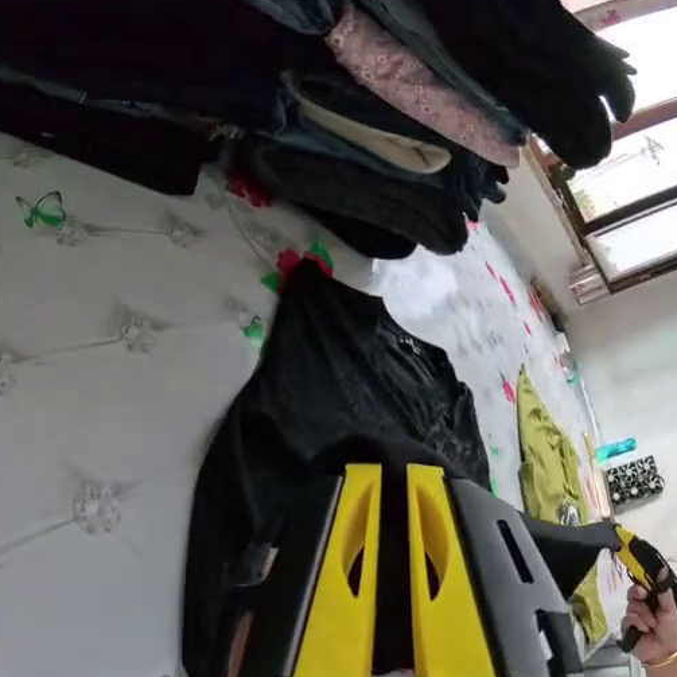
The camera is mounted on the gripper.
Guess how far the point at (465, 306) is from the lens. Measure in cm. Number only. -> 83.8
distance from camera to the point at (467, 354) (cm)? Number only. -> 71.4
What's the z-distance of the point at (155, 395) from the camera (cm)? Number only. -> 25.5
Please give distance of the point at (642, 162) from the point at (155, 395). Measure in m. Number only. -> 2.379
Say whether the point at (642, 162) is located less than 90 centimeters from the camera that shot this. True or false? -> False
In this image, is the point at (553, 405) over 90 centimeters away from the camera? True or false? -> True
